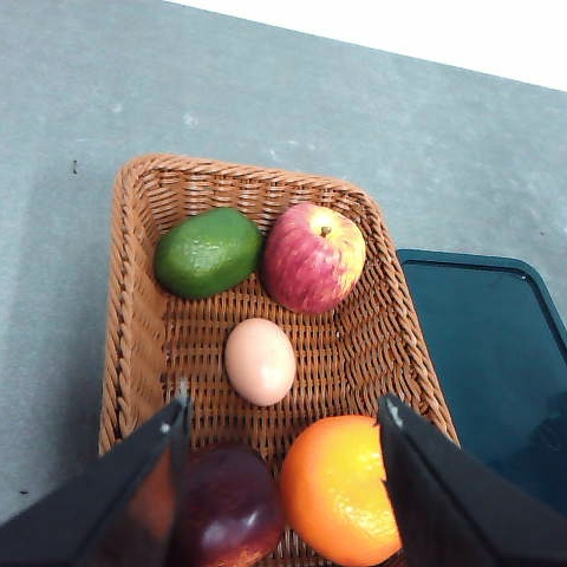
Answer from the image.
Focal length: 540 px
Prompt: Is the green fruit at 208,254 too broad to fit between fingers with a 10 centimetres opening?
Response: no

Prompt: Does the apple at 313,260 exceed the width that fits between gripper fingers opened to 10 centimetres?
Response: no

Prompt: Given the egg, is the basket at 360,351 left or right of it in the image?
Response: right

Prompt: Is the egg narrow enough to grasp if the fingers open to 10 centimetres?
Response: yes

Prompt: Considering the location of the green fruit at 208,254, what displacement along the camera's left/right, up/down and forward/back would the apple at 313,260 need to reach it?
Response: left by 6.8 centimetres, then up by 0.4 centimetres, then back by 0.5 centimetres

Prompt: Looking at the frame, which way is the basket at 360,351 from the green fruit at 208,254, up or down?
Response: down

